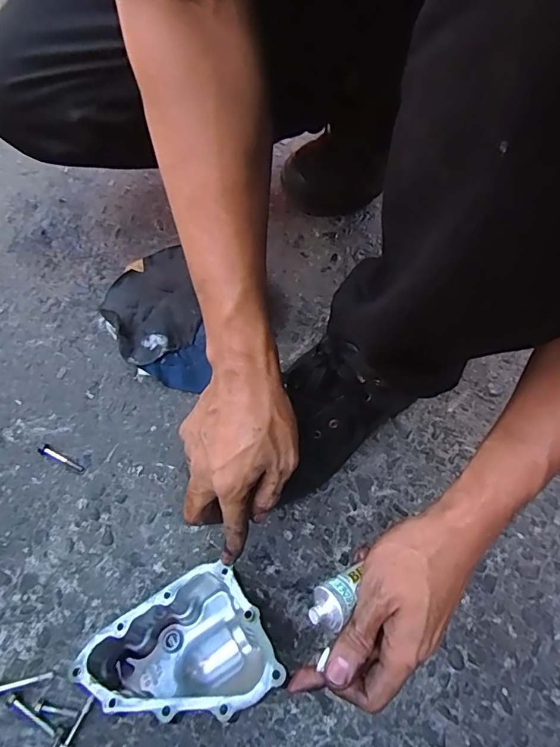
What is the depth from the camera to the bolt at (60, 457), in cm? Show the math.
Edge pixels: (40, 447), (83, 472)
Physical span across the view ≈ 5.1 cm
Apparent span = √((83 − 40)² + (472 − 447)²) = 50 px
Focal length ≈ 480 px
Distance from the camera = focal length × physical span ÷ apparent span = 480 × 5.1 ÷ 50 = 49.0 cm
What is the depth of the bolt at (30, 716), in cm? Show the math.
Edge pixels: (9, 695), (53, 738)
Physical span across the view ≈ 5.2 cm
Apparent span = √((53 − 9)² + (738 − 695)²) = 62 px
Distance from the camera = focal length × physical span ÷ apparent span = 480 × 5.2 ÷ 62 = 40.3 cm
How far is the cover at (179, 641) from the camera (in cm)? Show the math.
Edge pixels: (104, 713), (259, 613)
Physical span across the view ≈ 15.4 cm
Apparent span = √((259 − 104)² + (713 − 613)²) = 184 px
Distance from the camera = focal length × physical span ÷ apparent span = 480 × 15.4 ÷ 184 = 40.2 cm
